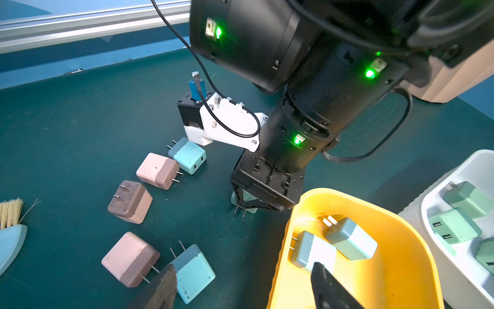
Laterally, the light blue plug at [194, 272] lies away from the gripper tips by 55 mm left.
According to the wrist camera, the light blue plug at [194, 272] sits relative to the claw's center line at 97 mm down.
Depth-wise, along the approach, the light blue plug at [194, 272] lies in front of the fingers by 57 mm.
